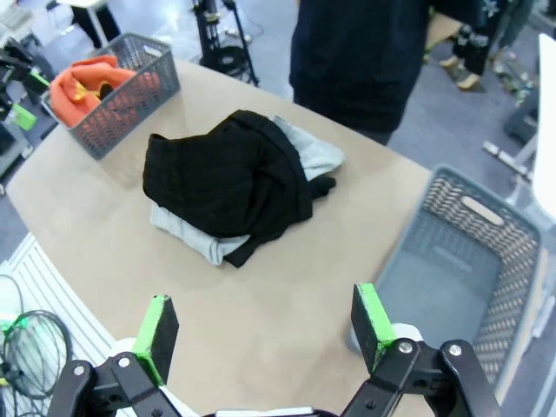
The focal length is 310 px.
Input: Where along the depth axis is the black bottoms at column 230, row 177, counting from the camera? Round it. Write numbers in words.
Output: forty-three centimetres
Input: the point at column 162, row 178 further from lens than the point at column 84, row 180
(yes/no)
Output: no
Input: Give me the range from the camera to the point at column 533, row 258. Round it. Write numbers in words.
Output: thirty-eight centimetres
